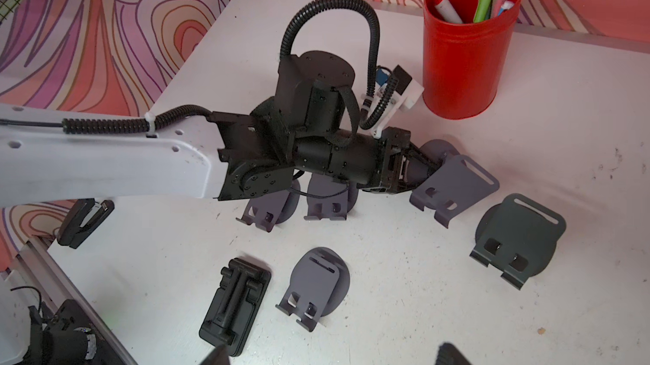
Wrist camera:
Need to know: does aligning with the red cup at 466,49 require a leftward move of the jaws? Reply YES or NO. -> NO.
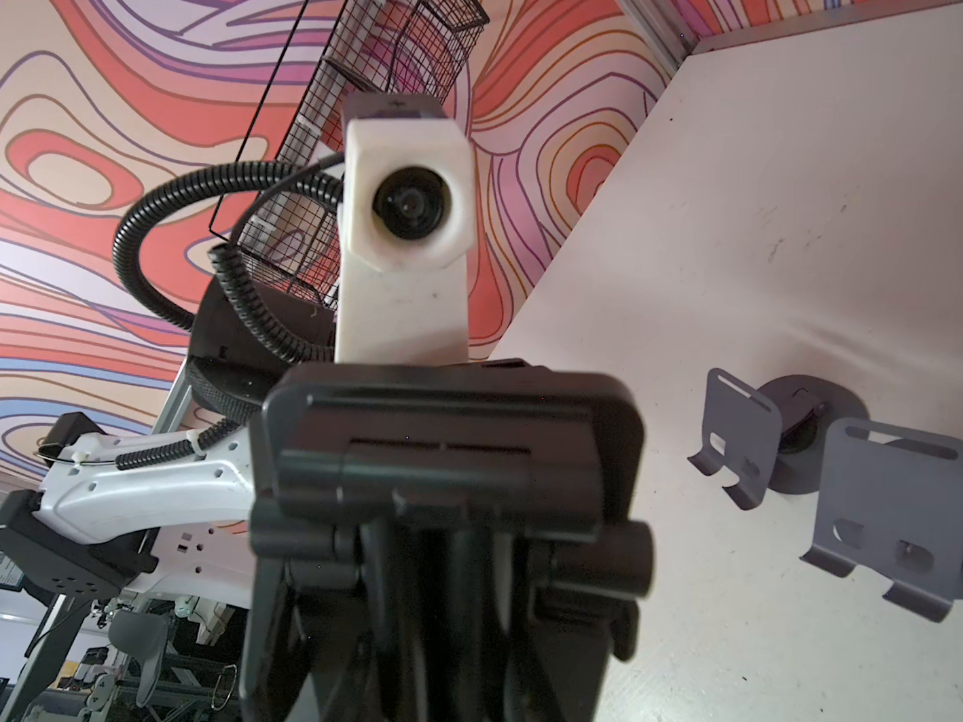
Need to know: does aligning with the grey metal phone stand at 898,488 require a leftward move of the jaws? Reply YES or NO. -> NO.
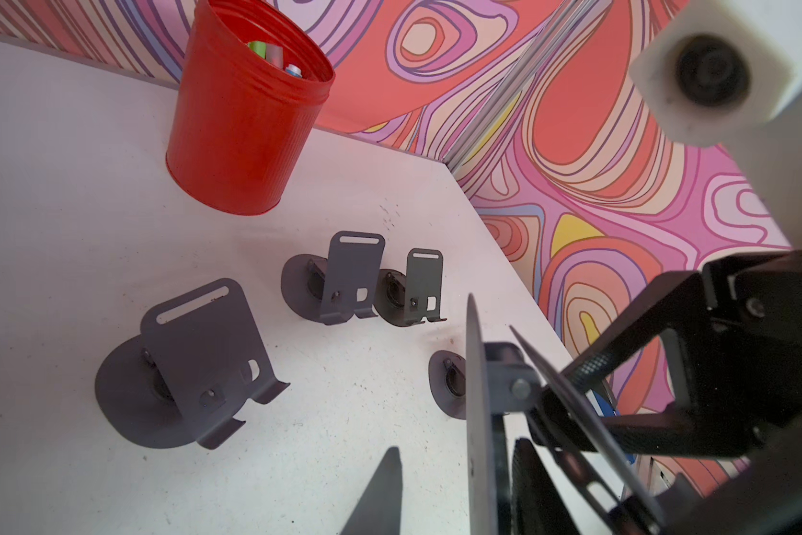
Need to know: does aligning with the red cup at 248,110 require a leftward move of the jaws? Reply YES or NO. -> YES.
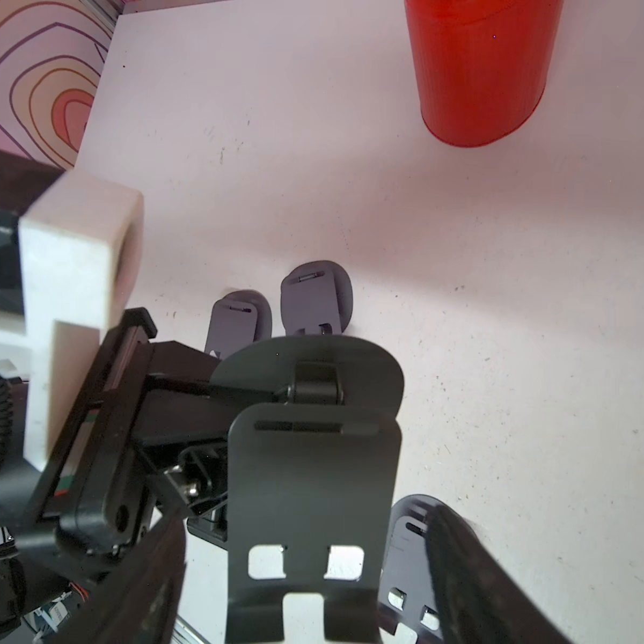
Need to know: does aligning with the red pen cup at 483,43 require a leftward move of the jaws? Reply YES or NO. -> NO.
